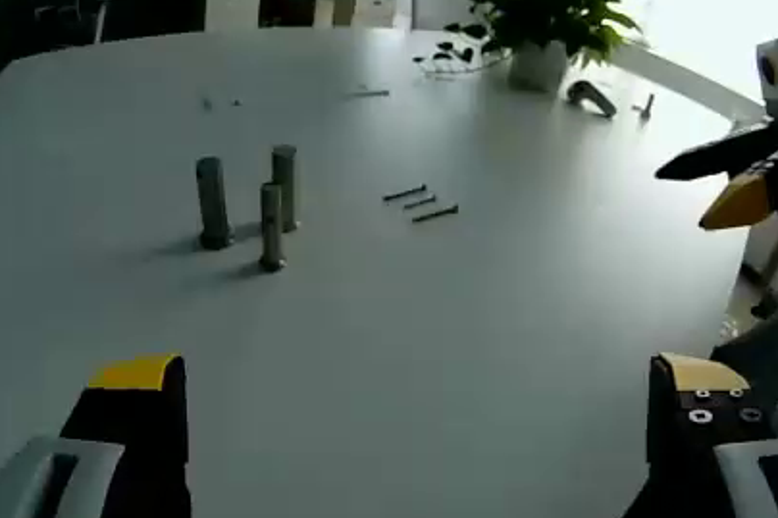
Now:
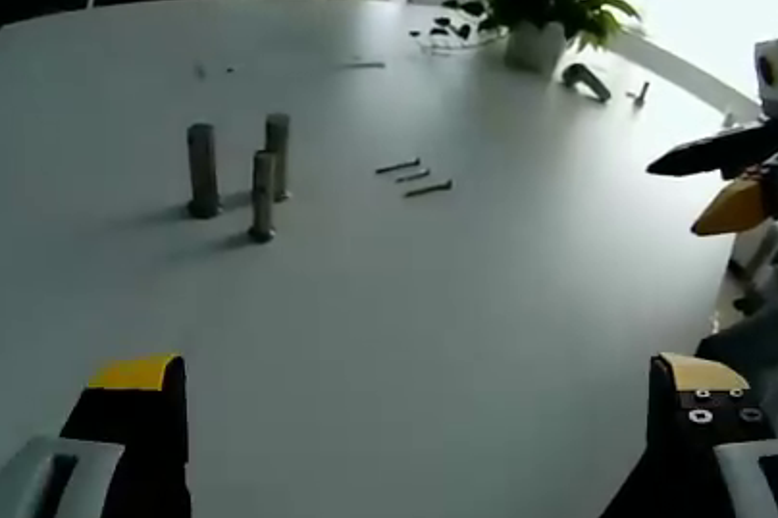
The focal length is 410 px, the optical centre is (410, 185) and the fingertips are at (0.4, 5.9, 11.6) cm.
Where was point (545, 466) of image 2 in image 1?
[557, 477]
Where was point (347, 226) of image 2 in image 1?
[356, 253]
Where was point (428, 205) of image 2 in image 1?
[436, 229]
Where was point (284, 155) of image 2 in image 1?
[291, 186]
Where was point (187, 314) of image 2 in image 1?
[197, 340]
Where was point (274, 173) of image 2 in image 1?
[281, 204]
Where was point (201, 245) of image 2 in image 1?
[212, 275]
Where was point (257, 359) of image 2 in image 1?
[269, 383]
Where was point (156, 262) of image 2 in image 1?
[167, 292]
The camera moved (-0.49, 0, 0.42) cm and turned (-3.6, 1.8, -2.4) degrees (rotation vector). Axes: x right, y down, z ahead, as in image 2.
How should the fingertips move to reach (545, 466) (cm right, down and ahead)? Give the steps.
Same point in image 1: (557, 477)
Lens distortion: too large to triangulate
Depth ≈ 16.8 cm
Right of the camera ≈ 7.1 cm
Down from the camera ≈ 14.7 cm
From the fingertips = (right, down, depth) - fingertips = (7.1, 14.7, 16.8) - (0.4, 5.9, 11.6) = (6.7, 8.8, 5.2) cm
Between the fingers? no
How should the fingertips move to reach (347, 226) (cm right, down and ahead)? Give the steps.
Same point in image 1: (356, 253)
Lens distortion: small
Corrected for the turn = (356, 253) rotated by (3.6, -1.8, 2.4) degrees = (341, 224)
Parallax in x = 341 - 347 = -6 px, too small to triangulate
Depth ≈ 29.7 cm
Right of the camera = (x - centre x) · depth / focal length = (347 - 410) · 29.7 / 410 = -4.6 cm
Down from the camera = (y - centre y) · depth / focal length = (226 - 185) · 29.7 / 410 = 3.0 cm
From the fingertips = (right, down, depth) - fingertips = (-4.6, 3.0, 29.7) - (0.4, 5.9, 11.6) = (-5.0, -2.9, 18.1) cm
Between the fingers? no
